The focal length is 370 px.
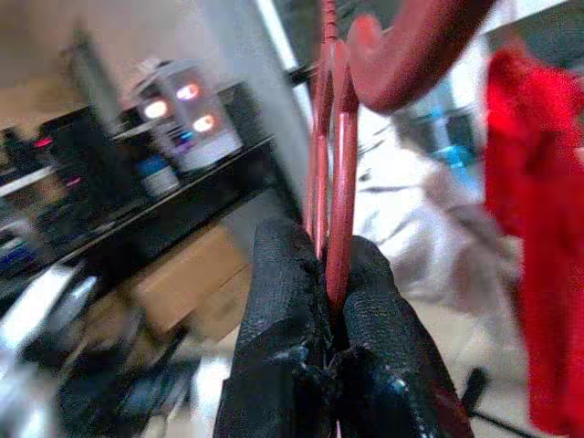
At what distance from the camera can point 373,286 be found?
67 millimetres

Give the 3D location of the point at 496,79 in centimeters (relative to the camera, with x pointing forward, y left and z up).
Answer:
(47.0, -27.0, 17.5)

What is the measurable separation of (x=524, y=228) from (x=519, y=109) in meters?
0.146

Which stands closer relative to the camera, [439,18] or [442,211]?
[439,18]

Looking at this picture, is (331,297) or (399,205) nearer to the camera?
(331,297)

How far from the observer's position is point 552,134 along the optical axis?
38.7 centimetres

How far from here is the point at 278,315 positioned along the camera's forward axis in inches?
2.34

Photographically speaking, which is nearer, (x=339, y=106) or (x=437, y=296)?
(x=339, y=106)

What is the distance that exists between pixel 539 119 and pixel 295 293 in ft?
1.511

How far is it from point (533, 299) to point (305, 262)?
0.516 meters

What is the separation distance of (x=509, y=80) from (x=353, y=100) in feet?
1.638

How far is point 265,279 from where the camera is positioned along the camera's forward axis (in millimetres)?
67

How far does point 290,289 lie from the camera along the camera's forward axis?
63 mm

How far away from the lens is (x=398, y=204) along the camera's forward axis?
1.521ft

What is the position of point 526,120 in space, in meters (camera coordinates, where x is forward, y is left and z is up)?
(0.425, -0.279, 0.110)

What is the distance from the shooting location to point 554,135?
1.263ft

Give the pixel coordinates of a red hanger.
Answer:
(340, 164)

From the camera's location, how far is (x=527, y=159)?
427mm
